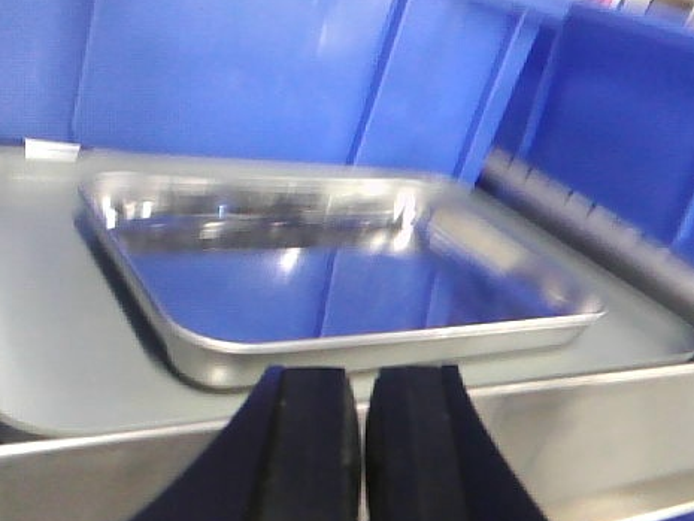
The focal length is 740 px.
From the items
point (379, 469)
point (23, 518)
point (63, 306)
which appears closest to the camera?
point (379, 469)

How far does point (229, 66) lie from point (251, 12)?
35mm

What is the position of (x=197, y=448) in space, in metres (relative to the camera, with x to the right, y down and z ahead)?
(-0.046, 0.058, 0.239)

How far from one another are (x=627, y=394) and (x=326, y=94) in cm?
27.6

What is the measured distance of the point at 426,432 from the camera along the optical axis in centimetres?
9.6

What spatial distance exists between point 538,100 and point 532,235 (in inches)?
8.79

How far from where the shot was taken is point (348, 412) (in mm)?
99

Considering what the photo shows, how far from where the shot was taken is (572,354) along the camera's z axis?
36.2 centimetres

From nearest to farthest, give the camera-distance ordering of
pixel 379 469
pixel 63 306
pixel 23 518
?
pixel 379 469 < pixel 23 518 < pixel 63 306

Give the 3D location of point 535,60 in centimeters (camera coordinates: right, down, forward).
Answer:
(17.2, -18.2, 66.5)

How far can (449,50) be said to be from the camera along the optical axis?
0.530 meters

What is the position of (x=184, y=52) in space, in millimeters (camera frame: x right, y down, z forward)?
(-95, -121, 427)

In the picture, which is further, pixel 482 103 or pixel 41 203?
pixel 482 103

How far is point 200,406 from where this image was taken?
10.24 inches

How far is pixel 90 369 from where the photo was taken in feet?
0.870

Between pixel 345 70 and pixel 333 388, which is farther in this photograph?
pixel 345 70

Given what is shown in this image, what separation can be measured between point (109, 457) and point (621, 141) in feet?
1.653

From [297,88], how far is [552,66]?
0.940 ft

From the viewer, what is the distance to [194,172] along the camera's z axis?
0.423 metres

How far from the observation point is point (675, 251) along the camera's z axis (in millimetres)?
564

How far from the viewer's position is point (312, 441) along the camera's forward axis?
0.092 meters
